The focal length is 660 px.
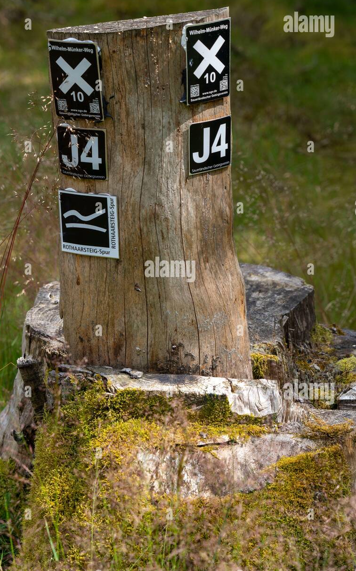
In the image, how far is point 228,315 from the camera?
2.67m

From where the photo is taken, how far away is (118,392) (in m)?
2.48

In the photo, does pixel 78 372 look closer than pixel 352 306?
Yes

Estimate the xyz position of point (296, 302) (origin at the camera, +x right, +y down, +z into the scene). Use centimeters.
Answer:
(61, 9, 337)

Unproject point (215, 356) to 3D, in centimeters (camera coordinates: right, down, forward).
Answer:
(15, 29, 266)

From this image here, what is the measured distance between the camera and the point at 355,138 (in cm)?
837

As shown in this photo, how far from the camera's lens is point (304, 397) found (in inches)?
115

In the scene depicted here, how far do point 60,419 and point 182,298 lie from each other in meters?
0.68

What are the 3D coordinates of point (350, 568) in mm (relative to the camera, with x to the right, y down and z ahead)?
(632, 1039, 2404)

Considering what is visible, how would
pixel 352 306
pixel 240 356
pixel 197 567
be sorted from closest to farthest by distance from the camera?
pixel 197 567 < pixel 240 356 < pixel 352 306

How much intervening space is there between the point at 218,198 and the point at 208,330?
525 mm

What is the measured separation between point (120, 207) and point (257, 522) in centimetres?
126

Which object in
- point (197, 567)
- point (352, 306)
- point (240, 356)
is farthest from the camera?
point (352, 306)

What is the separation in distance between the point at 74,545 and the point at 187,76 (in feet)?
5.62

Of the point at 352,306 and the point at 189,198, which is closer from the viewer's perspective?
the point at 189,198

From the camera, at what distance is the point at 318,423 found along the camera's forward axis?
264 cm

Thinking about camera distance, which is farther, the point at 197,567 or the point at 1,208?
the point at 1,208

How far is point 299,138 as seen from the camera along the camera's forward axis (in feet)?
26.1

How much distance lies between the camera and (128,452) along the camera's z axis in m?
2.40

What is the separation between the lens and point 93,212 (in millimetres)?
2499

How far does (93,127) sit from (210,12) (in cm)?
62

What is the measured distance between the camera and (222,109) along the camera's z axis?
2501mm

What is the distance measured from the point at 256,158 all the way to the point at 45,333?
14.4ft
